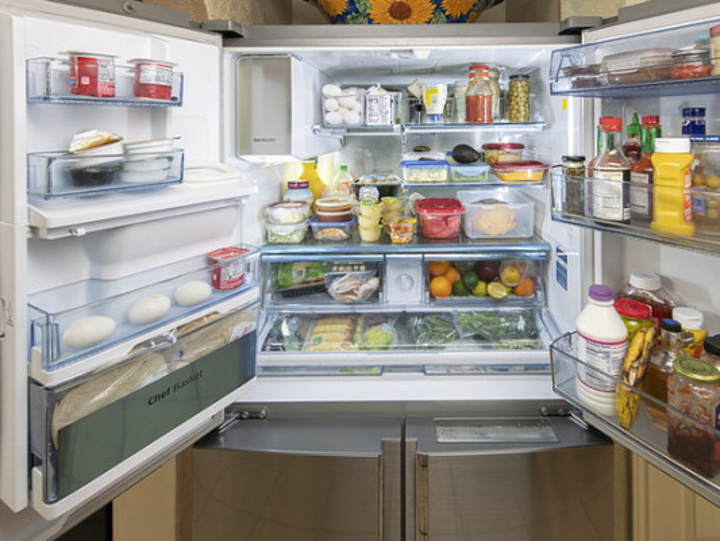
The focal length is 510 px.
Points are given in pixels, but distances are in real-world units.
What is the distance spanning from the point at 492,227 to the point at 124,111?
1151 millimetres

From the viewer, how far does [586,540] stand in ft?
4.24

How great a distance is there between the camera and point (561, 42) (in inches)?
53.3

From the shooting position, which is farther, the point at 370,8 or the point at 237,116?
the point at 370,8

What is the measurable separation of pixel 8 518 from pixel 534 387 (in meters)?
1.23

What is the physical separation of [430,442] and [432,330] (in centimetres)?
45

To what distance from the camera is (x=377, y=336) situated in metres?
1.67

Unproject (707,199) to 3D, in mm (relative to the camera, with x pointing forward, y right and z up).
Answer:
(919, 666, 136)

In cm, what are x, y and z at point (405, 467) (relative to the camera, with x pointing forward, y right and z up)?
(134, 12, -52)

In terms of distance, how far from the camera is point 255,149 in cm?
156

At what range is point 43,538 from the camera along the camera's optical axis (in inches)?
41.4

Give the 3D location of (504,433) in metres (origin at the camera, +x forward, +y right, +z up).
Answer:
(1.36, 0.40, -0.45)

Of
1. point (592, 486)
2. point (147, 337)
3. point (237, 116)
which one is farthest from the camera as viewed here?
point (237, 116)

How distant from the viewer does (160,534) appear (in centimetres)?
136

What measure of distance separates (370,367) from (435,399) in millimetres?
235

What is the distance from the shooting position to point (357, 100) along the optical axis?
1803mm

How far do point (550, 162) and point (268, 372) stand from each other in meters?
1.14

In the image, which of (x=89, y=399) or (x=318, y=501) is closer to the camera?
(x=89, y=399)

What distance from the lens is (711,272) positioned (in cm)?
114

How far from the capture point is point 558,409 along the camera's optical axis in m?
1.41

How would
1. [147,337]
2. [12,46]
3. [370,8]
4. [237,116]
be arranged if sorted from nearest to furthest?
[12,46]
[147,337]
[237,116]
[370,8]

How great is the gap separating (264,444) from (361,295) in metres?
0.60

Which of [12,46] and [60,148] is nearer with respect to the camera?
[12,46]
